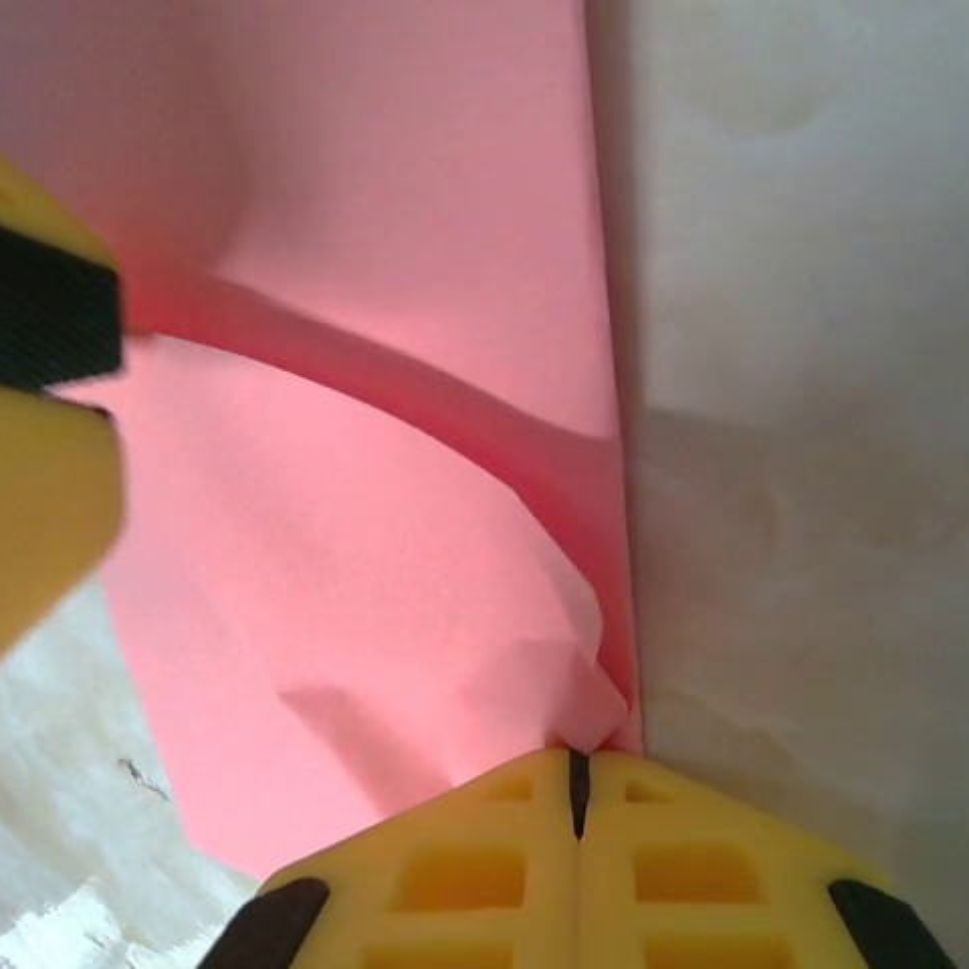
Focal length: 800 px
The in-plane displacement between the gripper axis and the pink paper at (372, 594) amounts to 2.6 centimetres left and 1.8 centimetres up.
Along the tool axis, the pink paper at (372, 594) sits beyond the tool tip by 1.5 centimetres.
